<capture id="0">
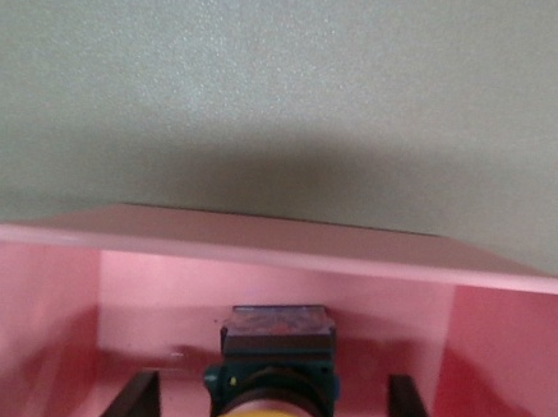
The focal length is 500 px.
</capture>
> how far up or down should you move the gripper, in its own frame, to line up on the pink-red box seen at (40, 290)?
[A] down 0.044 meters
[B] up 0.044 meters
B
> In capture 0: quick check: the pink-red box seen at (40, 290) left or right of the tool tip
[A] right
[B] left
B
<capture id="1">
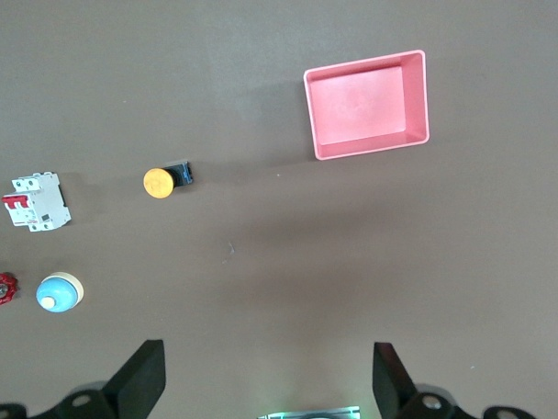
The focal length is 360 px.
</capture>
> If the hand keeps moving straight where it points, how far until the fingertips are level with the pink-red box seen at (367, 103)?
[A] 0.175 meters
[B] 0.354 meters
B
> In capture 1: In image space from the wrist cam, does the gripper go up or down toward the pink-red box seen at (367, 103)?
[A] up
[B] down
A
